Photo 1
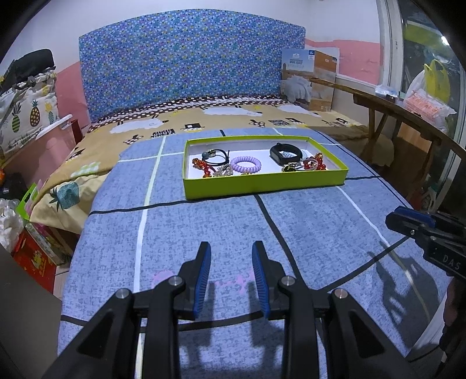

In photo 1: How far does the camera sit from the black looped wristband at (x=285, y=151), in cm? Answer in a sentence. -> The estimated depth of the black looped wristband at (x=285, y=151) from the camera is 34.8 cm.
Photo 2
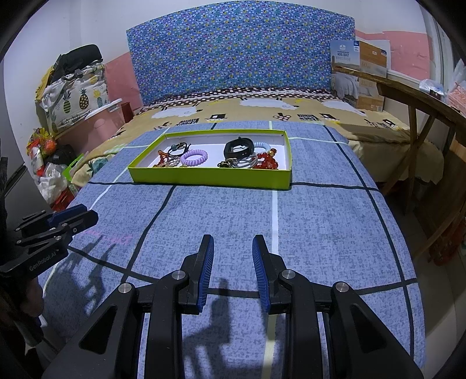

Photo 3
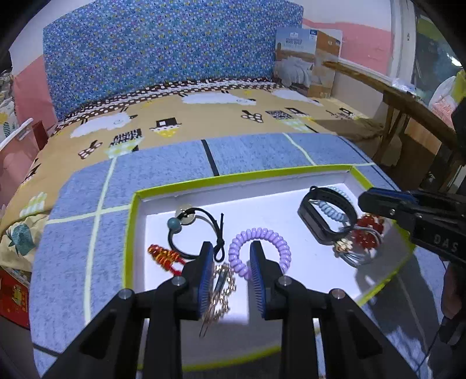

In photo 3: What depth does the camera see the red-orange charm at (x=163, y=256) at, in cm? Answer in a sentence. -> The image puts the red-orange charm at (x=163, y=256) at a depth of 13.4 cm.
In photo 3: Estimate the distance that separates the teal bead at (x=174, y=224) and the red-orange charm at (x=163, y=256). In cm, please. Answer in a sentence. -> Between the teal bead at (x=174, y=224) and the red-orange charm at (x=163, y=256), the distance is 3.4 cm.
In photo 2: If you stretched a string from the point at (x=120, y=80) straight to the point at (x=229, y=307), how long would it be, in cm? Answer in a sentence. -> The direct distance between the point at (x=120, y=80) and the point at (x=229, y=307) works out to 182.8 cm.
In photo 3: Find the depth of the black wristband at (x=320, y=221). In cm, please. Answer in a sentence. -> In camera coordinates, the black wristband at (x=320, y=221) has a depth of 15.6 cm.
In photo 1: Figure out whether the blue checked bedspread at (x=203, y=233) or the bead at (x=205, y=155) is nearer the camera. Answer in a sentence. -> For the bead at (x=205, y=155) versus the blue checked bedspread at (x=203, y=233), closer to the camera is the blue checked bedspread.
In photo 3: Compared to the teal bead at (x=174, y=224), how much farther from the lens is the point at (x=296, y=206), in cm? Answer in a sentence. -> How much farther the point at (x=296, y=206) is than the teal bead at (x=174, y=224) from the camera: 3.5 cm.
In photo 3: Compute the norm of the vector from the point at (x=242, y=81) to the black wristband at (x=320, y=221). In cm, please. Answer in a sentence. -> Going straight from the point at (x=242, y=81) to the black wristband at (x=320, y=221) covers 124.5 cm.
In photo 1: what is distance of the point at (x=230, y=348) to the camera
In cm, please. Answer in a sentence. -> The range from the camera to the point at (x=230, y=348) is 10.5 cm.
